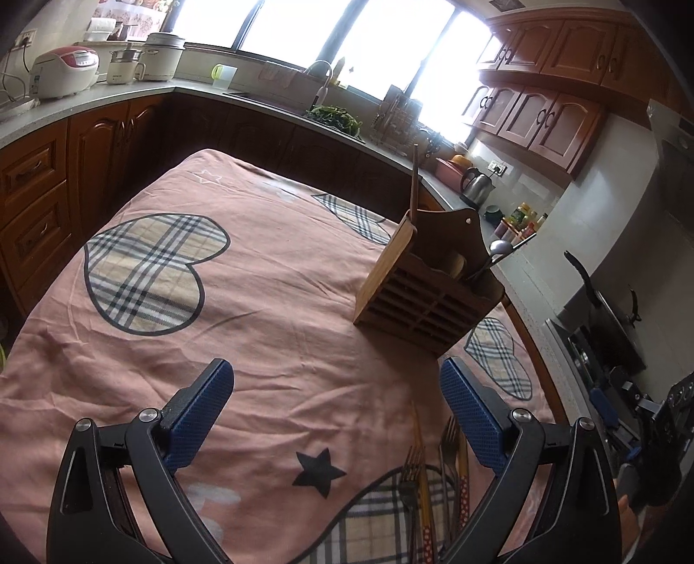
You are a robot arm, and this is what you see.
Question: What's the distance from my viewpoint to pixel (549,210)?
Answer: The camera sees pixel (549,210) at a depth of 1004 mm.

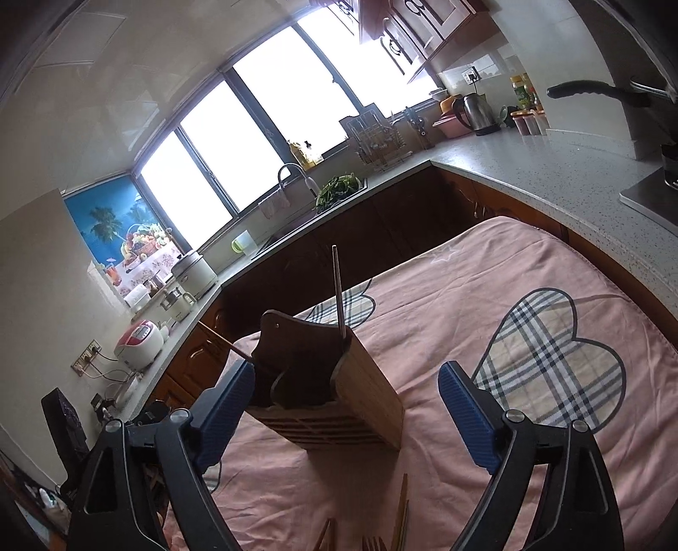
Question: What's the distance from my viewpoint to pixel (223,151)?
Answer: The camera sees pixel (223,151) at a depth of 1780 mm.

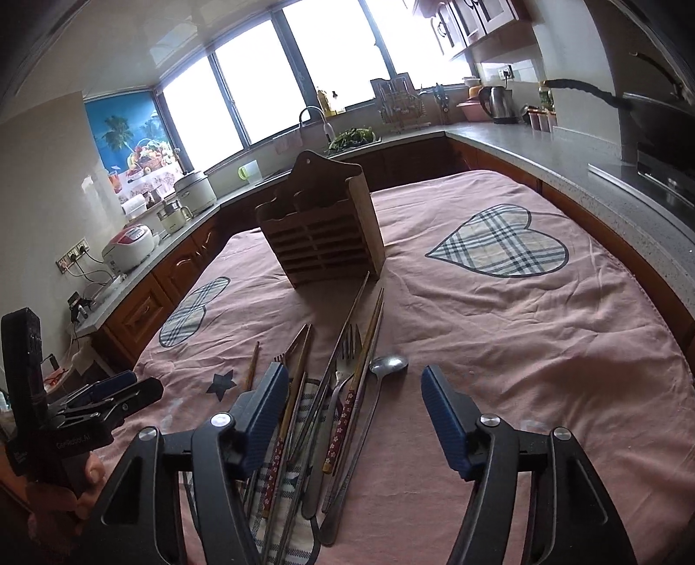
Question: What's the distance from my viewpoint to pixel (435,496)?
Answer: The camera sees pixel (435,496) at a depth of 136 mm.

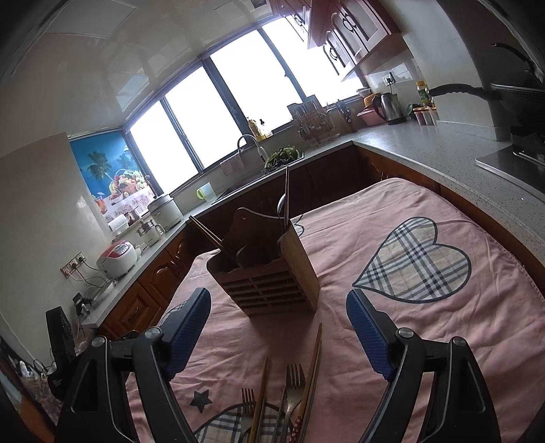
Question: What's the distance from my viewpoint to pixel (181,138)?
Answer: The camera sees pixel (181,138) at a depth of 2000 mm.

